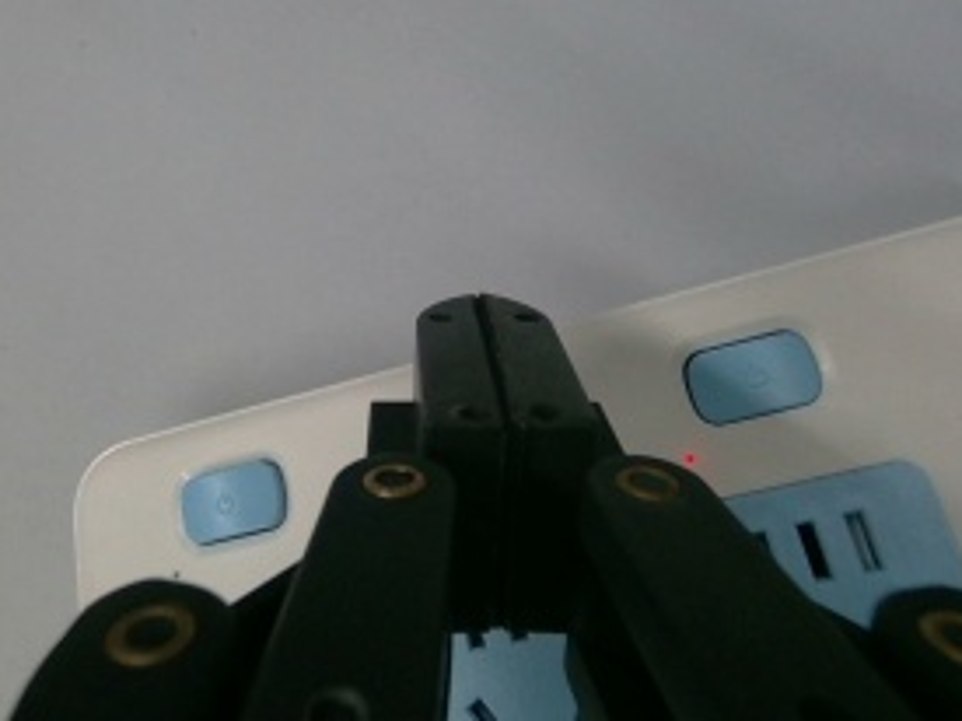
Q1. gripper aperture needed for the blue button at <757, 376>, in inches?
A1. about 0.4 in

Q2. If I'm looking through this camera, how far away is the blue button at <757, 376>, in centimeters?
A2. about 10.7 cm

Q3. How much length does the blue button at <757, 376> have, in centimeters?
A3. about 1.8 cm

